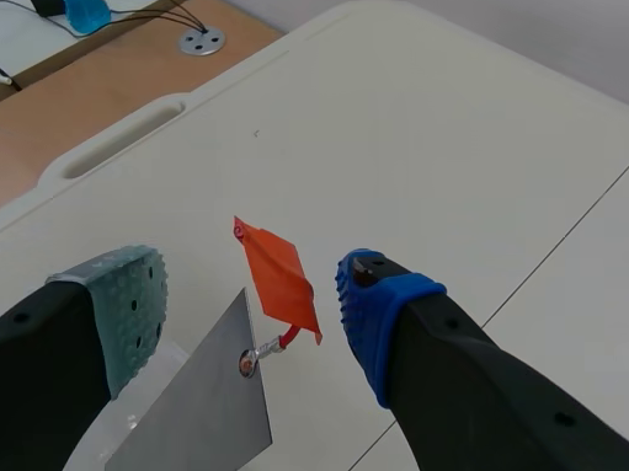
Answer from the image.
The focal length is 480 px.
[request] If I'm looking through this camera, how far away is the surface at <524, 27>, in millimetres? No need to be exact.
[reply] ~512 millimeters.
[request] Let me know the depth of the surface at <316, 389>. Answer in millimetres. No need to be exact.
[reply] ~244 millimeters.
[request] I'm wondering how far the surface at <524, 27> is from the surface at <428, 130>. Answer in millimetres. No need to be exact.
[reply] ~259 millimeters.
[request] Is the gap between the camera and the surface at <428, 130> smaller than 700 millimeters? Yes or no?
[reply] Yes.
[request] In this photo, does the surface at <171, 60> lie less than 1000 millimeters from the point the shot was taken from? Yes or no?
[reply] Yes.
[request] The surface at <331, 340> — depth, in millimetres? No need to be exact.
[reply] ~259 millimeters.
